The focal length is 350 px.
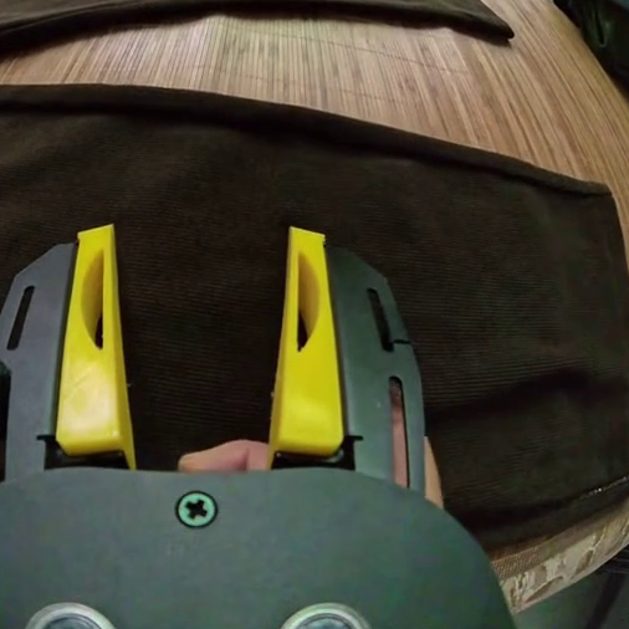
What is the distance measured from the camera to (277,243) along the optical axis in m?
0.197

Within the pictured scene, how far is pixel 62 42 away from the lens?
0.628 ft

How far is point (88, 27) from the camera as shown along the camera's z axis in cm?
20.2

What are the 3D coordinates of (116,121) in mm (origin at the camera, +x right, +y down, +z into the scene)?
(-128, -129, 180)

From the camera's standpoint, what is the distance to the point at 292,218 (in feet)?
0.663

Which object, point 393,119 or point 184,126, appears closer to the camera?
point 184,126

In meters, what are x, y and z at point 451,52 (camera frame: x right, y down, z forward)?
(0.179, -0.272, 0.317)

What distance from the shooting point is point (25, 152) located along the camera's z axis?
0.512 ft

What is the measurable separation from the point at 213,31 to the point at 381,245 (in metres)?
0.242

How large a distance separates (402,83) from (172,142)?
0.221m

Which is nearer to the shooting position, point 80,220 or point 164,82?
point 80,220

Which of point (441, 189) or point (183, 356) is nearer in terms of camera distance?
point (183, 356)

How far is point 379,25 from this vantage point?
29.8 cm

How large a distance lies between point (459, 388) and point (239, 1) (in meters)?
0.381

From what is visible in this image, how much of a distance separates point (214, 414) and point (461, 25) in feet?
1.688

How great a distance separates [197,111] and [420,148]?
170 mm

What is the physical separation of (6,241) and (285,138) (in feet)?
0.641

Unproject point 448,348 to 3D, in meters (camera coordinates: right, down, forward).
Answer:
(0.082, 0.022, 0.214)

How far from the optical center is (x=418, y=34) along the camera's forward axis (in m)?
0.311

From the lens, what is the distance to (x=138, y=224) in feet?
0.566

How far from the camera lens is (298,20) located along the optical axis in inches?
10.54
